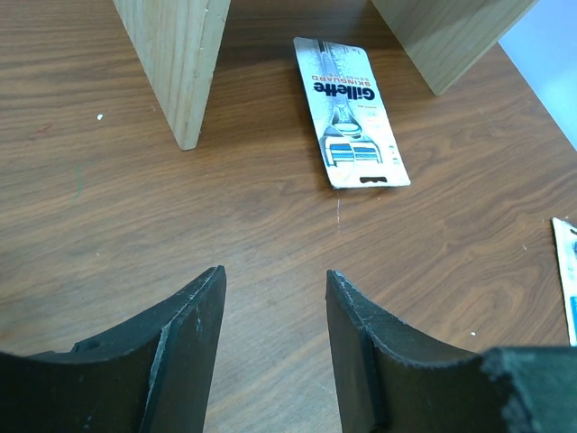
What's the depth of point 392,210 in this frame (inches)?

15.6 inches

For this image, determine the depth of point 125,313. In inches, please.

10.2 inches

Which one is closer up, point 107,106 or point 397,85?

Point 107,106

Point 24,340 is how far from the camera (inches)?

9.1 inches

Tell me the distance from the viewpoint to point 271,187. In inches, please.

13.8 inches

